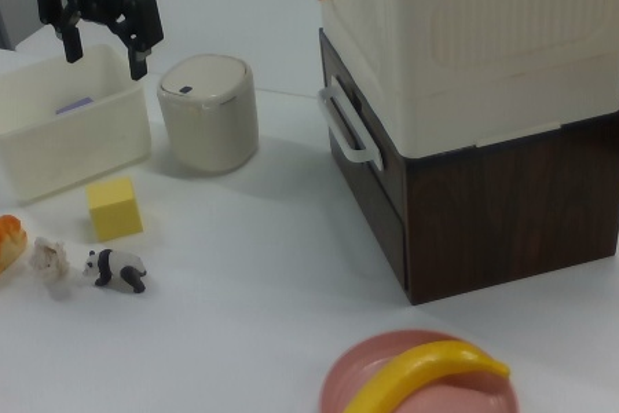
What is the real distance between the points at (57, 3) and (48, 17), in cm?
2.1
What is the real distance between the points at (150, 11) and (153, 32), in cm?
2.6
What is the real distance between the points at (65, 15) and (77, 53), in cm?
6.2
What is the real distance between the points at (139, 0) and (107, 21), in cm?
4.9
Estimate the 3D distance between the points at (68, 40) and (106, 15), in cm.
8.6
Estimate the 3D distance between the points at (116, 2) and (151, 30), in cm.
4.9
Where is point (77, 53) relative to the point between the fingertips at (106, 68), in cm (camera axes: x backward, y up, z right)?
-1.7, 1.9, -3.6
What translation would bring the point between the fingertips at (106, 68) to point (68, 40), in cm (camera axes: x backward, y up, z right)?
0.3, 3.1, -4.3
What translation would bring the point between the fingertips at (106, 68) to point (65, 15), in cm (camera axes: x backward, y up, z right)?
3.5, 5.4, -3.8
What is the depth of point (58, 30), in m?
0.930
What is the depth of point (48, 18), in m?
0.930
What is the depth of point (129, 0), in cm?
85.4
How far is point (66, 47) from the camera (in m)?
0.941
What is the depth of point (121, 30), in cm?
87.9
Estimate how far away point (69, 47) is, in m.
0.944
